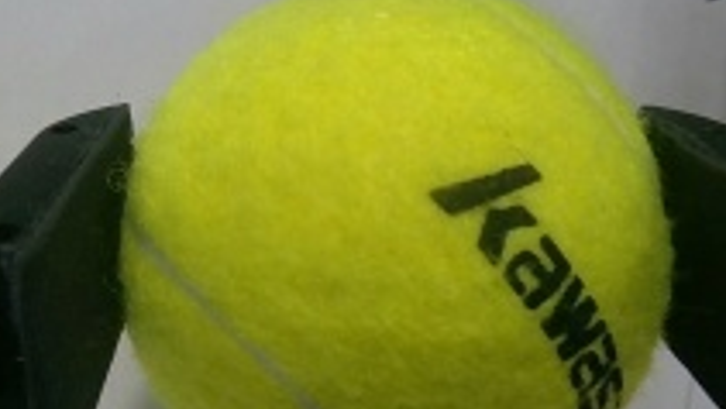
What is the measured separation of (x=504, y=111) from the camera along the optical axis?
0.206 feet

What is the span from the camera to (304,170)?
0.198 ft

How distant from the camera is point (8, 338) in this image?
0.07 m

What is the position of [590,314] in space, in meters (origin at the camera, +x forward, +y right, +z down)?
(0.065, 0.019, 0.010)

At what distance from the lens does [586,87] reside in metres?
0.07

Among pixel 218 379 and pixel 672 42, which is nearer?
pixel 218 379

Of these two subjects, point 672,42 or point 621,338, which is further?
point 672,42

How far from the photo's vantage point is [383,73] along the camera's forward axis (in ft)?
0.21

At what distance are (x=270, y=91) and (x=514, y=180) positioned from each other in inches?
0.86

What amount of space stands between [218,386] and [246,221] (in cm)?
1.7

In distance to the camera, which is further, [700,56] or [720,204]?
[700,56]

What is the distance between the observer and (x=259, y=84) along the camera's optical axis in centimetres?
6.5

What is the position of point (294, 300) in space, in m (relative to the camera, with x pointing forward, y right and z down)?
(0.060, -0.006, 0.008)

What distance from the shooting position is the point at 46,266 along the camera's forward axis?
0.07m

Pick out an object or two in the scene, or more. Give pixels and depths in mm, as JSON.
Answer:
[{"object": "yellow tennis ball", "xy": [397, 252], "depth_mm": 59}]

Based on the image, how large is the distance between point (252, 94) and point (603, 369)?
40 mm

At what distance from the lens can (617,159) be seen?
0.07 m
